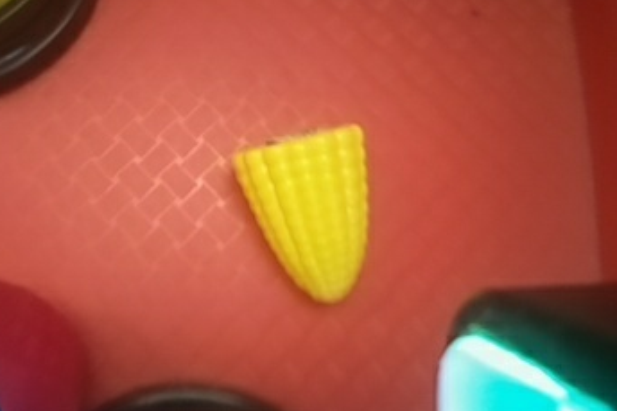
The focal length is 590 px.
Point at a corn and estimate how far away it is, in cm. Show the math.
Position in the image: (305, 182)
Endpoints: (295, 139), (336, 301)
Apparent span = sqrt((336 - 295)**2 + (301 - 139)**2) = 167 px
True span ~ 4.2 cm
Distance from the camera = focal length * true span / apparent span = 590 * 4.2 / 167 = 14.8 cm
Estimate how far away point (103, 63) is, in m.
0.17
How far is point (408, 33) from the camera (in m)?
0.18
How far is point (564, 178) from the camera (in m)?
0.17
